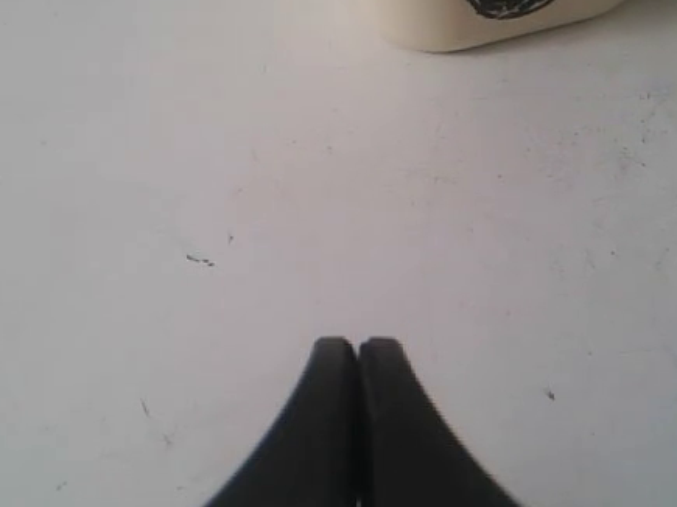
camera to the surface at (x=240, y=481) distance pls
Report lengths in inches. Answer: 3.2 in
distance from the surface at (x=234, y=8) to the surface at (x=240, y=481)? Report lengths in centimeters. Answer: 42.1 cm
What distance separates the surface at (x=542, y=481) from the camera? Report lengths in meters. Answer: 0.240 m
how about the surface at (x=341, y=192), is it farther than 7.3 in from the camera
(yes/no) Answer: yes
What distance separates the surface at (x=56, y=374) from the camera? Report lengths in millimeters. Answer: 288 mm
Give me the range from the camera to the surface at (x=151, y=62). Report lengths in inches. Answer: 16.9 in
